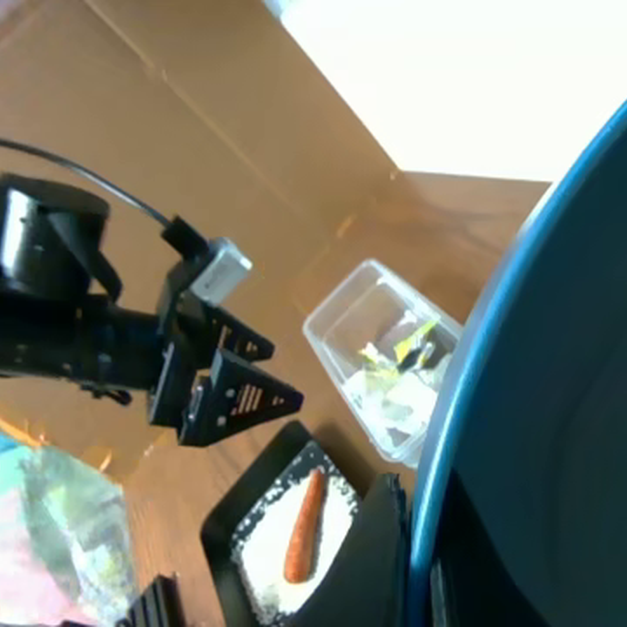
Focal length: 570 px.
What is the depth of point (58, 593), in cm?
103.5
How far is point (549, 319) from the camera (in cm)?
10.3
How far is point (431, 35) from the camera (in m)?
0.71
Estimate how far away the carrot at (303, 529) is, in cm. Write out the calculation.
Physical size ≈ 12.3 cm
Edges: (295, 581), (314, 471)
Apparent size = √((314 - 295)² + (581 - 471)²) = 112 px
Distance = focal length · physical size / apparent size = 570 · 12.3 / 112 = 62.6 cm
